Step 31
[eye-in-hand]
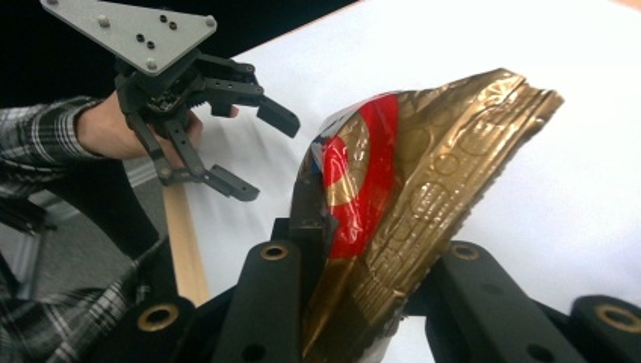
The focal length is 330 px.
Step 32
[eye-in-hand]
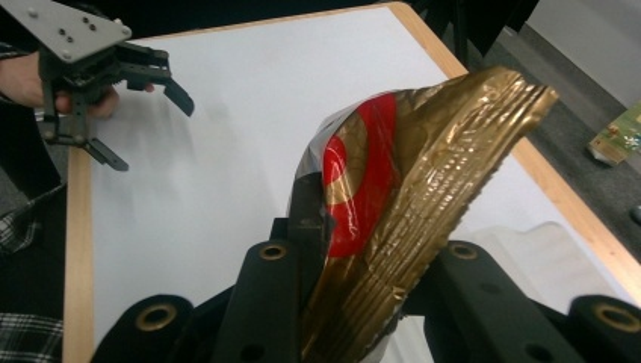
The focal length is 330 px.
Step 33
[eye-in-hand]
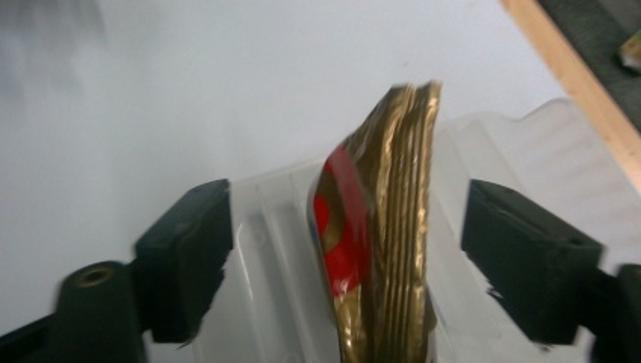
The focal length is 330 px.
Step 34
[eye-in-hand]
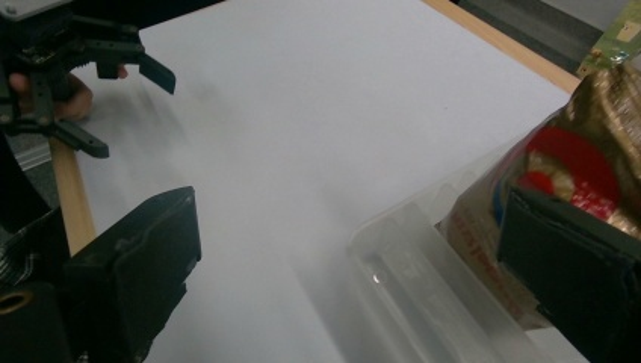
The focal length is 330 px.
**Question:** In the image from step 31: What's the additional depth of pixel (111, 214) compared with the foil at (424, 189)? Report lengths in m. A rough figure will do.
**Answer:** about 0.39m

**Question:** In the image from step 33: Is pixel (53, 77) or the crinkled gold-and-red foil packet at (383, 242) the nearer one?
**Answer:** the crinkled gold-and-red foil packet at (383, 242)

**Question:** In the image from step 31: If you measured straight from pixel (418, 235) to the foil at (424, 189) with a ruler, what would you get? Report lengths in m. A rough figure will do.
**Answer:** about 0.01m

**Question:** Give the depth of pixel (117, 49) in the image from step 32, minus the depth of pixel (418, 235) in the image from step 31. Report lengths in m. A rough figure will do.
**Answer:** 0.26m

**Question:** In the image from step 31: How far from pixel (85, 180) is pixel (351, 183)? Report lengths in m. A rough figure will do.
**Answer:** about 0.44m

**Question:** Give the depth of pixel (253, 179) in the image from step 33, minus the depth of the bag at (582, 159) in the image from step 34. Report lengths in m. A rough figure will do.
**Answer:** 0.15m

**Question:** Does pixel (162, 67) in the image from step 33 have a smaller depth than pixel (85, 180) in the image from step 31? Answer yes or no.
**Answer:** yes

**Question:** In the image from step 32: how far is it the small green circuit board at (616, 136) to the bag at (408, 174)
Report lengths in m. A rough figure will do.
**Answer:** about 1.51m

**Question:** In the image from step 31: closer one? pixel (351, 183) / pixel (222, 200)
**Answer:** pixel (351, 183)

